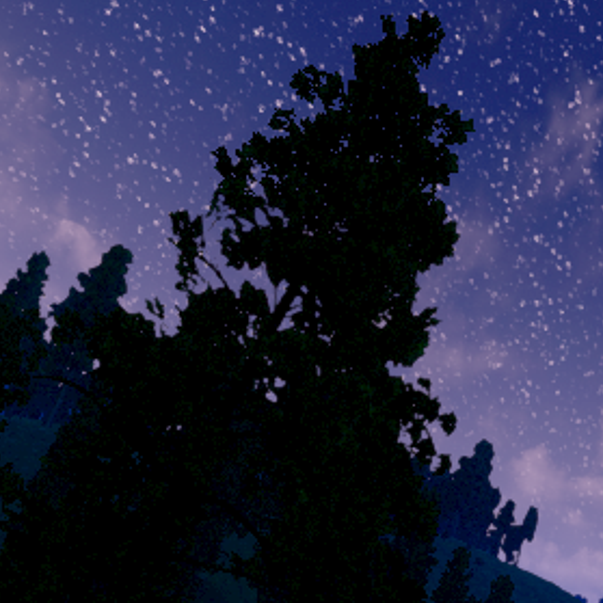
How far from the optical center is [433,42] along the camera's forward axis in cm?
3161

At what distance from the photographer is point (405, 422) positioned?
31.9 metres

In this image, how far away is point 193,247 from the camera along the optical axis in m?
25.8

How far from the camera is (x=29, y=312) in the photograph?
6902 centimetres
